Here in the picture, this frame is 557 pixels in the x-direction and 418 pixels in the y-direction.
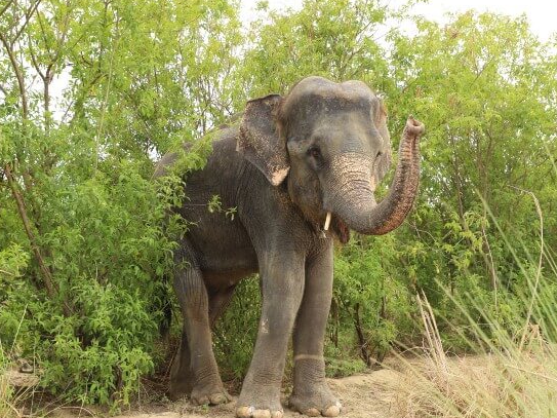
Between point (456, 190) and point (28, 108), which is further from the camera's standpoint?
point (456, 190)

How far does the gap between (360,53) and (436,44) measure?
3.26 feet

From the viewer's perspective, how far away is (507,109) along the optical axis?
39.8 feet

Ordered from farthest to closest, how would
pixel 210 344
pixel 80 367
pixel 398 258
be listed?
pixel 398 258 > pixel 210 344 > pixel 80 367

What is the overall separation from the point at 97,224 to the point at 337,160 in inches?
77.8

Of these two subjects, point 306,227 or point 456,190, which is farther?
point 456,190

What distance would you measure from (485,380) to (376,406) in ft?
6.50

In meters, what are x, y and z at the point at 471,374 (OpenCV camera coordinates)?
(1.40, 1.20, 6.44)

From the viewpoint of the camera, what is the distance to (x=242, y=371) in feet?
29.6

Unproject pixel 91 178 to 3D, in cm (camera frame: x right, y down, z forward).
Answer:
(-155, -26, 745)

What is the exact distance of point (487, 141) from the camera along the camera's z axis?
41.2ft

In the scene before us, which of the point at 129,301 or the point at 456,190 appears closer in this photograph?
the point at 129,301

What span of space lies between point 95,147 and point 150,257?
44.9 inches

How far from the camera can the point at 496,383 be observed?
624 cm

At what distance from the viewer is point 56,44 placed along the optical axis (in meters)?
7.82

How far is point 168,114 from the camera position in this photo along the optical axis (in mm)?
9432

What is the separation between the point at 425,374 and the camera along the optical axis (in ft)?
23.5

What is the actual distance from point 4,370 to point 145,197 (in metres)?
2.11

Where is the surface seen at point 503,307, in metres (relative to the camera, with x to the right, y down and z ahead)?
(2.29, 1.00, 9.01)

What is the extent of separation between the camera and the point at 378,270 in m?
9.66

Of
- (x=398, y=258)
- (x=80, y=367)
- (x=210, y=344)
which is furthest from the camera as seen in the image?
(x=398, y=258)

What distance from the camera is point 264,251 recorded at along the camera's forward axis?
7836 millimetres

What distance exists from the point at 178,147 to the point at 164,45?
140 centimetres
